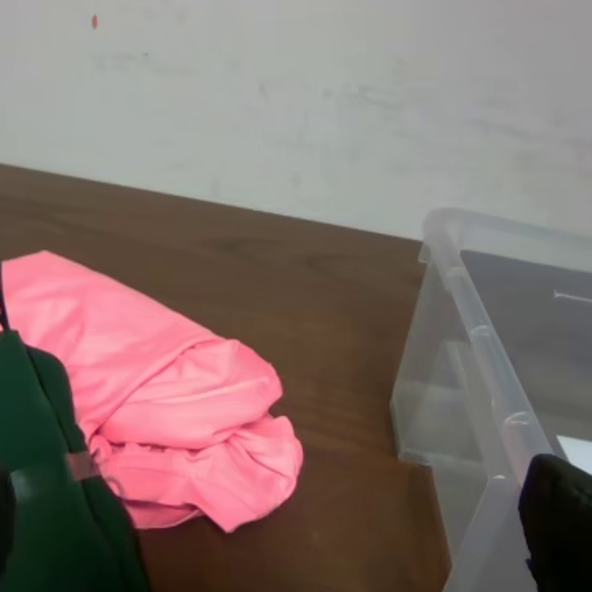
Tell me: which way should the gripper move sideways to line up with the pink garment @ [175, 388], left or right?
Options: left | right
left
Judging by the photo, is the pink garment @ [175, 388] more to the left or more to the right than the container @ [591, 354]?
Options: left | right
left
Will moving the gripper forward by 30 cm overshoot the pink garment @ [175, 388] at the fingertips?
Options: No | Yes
Yes
